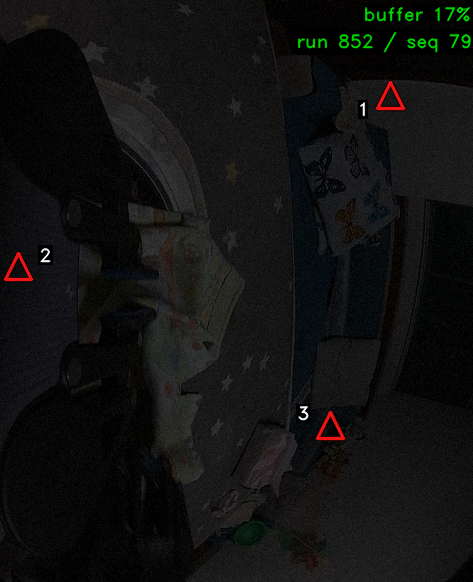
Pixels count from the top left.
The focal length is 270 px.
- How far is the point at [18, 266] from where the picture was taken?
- The camera depth at the point at [18, 266] is 43mm.
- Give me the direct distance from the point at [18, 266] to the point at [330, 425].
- A straight line from the point at [18, 266] to the point at [330, 425] would be 2499mm long.
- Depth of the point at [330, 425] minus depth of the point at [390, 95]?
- The point at [330, 425] sits deeper in the scene than the point at [390, 95], by 949mm.
